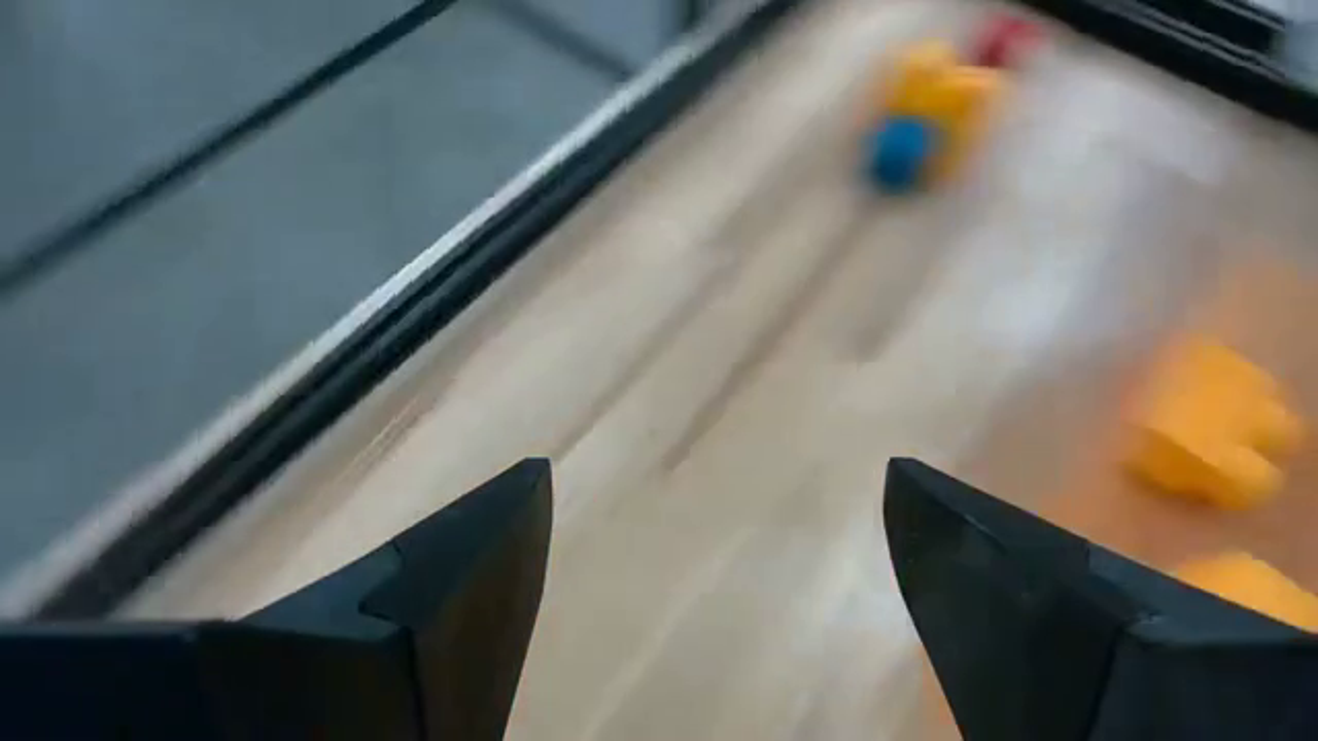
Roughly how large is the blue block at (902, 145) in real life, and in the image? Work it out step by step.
Actual size ≈ 4.0 cm
Opposite edges: (893, 190), (908, 117)
Size in the image = sqrt((908 - 893)^2 + (190 - 117)^2) = 75 px
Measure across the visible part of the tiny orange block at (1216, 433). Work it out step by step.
Actual size ≈ 6.7 cm
Opposite edges: (1190, 496), (1246, 361)
Size in the image = sqrt((1246 - 1190)^2 + (496 - 361)^2) = 146 px
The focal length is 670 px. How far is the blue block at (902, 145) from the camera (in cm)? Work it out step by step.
Depth = focal length * actual size / size in the image = 670 * 4.0 / 75 = 35.7 cm
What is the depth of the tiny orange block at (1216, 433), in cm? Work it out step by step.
Depth = focal length * actual size / size in the image = 670 * 6.7 / 146 = 30.7 cm
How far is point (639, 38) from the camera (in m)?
1.70
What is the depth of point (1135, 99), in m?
0.44
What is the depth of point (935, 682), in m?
0.27
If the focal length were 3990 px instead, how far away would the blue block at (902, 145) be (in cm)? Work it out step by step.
Depth = focal length * actual size / size in the image = 3990 * 4.0 / 75 = 212.8 cm
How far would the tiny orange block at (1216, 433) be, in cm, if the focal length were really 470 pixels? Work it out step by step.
Depth = focal length * actual size / size in the image = 470 * 6.7 / 146 = 21.6 cm
